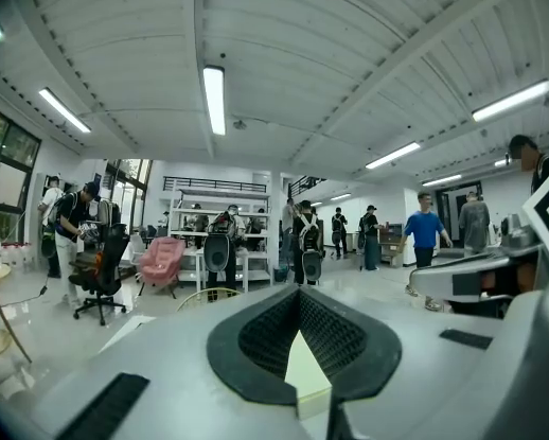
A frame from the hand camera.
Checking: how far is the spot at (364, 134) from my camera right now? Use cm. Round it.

234 cm.

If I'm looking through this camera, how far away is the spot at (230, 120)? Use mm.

2313 mm.

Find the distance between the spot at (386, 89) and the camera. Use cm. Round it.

130 cm.

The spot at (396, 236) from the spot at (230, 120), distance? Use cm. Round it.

504 cm.

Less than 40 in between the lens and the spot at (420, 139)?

Nope.

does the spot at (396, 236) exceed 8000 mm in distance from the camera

Nope.

